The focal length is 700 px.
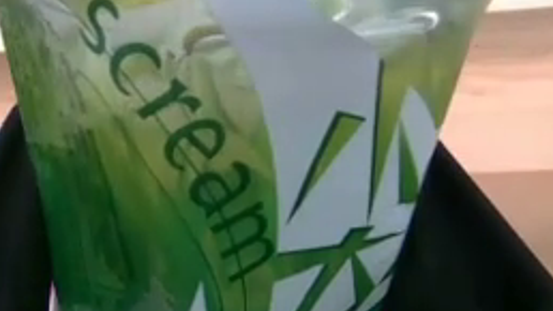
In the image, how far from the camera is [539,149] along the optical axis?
1.898ft

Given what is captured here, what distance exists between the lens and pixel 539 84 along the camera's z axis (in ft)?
1.83

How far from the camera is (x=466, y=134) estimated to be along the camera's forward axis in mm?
576

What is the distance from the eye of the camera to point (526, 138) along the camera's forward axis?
0.58 meters

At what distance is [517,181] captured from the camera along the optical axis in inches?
22.55
